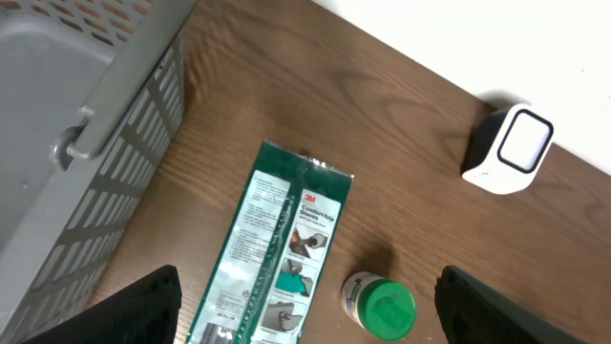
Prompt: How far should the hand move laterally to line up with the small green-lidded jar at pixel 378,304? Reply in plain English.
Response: The side offset from the fingertips to the small green-lidded jar at pixel 378,304 works out to 8.2 centimetres to the right.

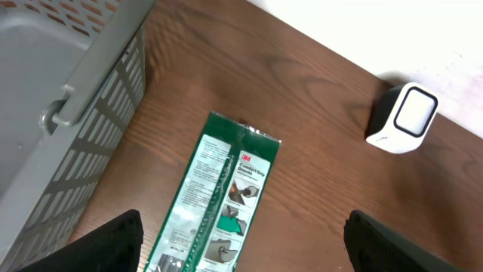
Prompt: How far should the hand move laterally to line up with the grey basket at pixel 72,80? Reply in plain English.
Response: The side offset from the fingertips to the grey basket at pixel 72,80 works out to 9.5 centimetres to the left.

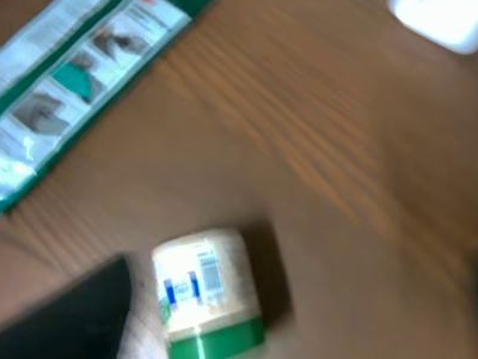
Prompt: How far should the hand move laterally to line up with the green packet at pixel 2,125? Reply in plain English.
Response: The side offset from the fingertips to the green packet at pixel 2,125 works out to 26.8 centimetres to the left.

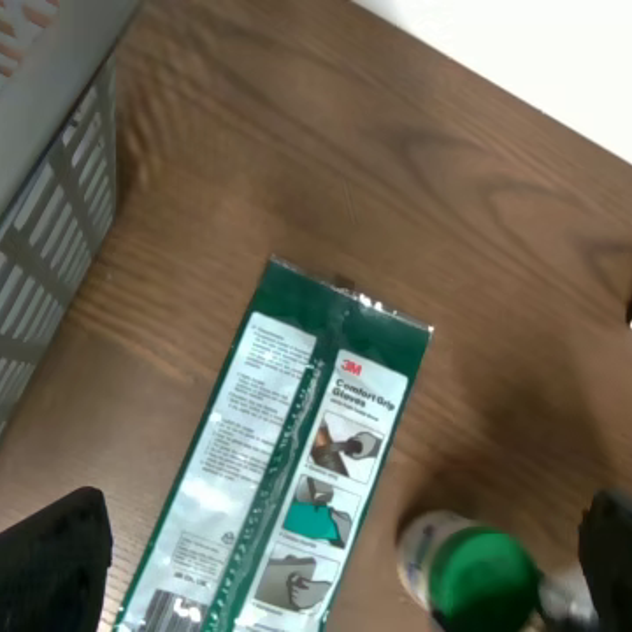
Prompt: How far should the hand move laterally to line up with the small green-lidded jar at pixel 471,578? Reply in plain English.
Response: The side offset from the fingertips to the small green-lidded jar at pixel 471,578 works out to 7.9 centimetres to the right.

